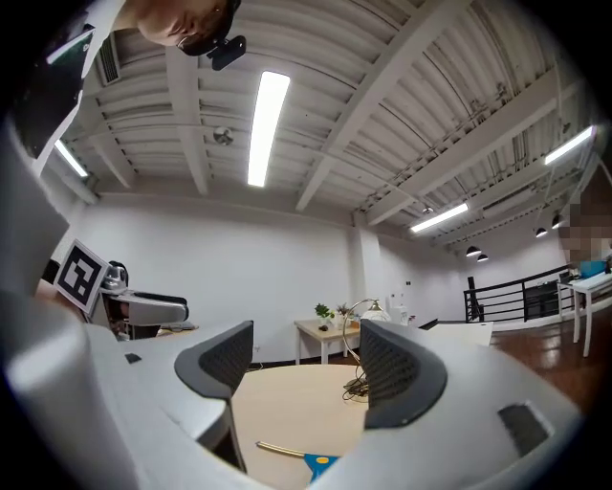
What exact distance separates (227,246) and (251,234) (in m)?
0.439

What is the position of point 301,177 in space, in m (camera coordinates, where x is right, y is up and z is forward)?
(-0.107, 1.158, 2.270)

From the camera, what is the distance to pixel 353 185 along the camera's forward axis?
2.428 m

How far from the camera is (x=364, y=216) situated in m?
3.127

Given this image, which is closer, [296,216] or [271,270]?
[271,270]

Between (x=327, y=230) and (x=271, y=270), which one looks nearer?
(x=271, y=270)

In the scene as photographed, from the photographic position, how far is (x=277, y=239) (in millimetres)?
2431

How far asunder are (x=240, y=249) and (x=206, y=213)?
0.852 meters

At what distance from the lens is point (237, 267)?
2.074 meters

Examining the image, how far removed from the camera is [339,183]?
2.387 meters

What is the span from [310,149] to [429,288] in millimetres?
5456

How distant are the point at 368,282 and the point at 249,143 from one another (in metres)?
3.049

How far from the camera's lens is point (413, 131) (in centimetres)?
131.2

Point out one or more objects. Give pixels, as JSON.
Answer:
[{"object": "squeegee", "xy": [306, 457]}]

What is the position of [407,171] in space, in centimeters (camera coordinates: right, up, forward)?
(168.1, 126.4, 198.4)

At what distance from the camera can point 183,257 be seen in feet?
5.829

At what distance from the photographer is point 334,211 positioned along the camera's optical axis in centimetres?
301.0

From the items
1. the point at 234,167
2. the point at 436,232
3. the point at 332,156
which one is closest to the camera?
the point at 332,156
